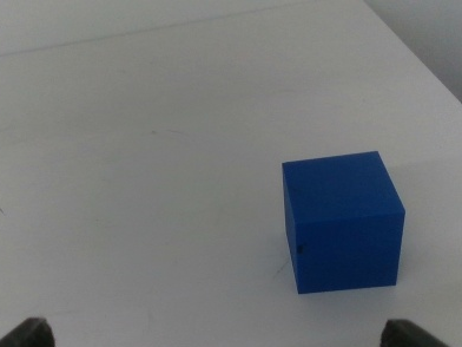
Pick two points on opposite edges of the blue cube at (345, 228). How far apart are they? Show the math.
True span ≈ 6.9 cm
Edge pixels: (339, 155), (351, 288)
Span in the image = √((351 - 339)² + (288 - 155)²) = 134 px
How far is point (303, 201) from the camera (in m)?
0.260
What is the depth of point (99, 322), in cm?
28.8
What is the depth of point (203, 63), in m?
0.518
